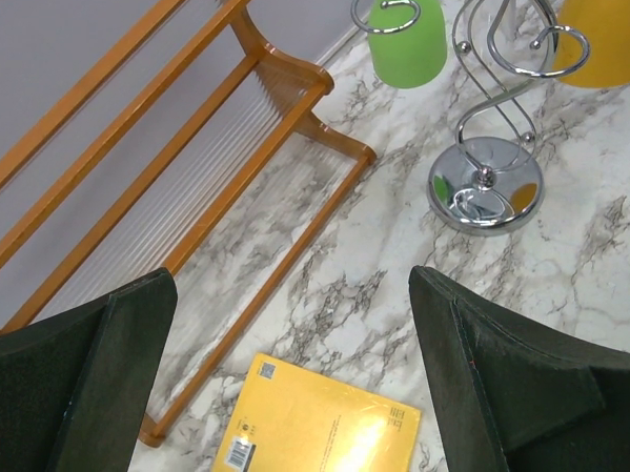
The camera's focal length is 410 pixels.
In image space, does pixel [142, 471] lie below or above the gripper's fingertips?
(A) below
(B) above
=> A
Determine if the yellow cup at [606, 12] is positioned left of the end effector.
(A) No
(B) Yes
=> A
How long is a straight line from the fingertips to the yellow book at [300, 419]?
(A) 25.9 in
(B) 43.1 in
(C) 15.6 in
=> C
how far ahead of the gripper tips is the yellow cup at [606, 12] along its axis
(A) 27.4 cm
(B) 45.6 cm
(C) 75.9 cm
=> A
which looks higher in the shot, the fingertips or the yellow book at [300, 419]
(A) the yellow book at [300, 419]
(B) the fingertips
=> B
